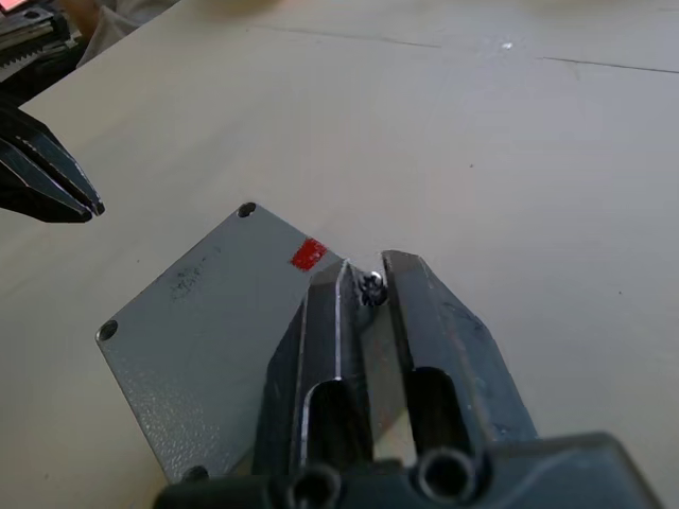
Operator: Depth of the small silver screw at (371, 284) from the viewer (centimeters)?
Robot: 10.3cm
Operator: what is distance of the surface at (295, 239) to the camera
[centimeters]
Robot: 12.5cm
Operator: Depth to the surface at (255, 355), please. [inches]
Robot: 4.3in
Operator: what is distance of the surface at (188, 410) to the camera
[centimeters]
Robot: 10.7cm
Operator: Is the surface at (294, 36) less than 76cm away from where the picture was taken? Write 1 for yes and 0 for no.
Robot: 1
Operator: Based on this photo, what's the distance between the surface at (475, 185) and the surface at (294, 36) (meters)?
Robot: 0.259m
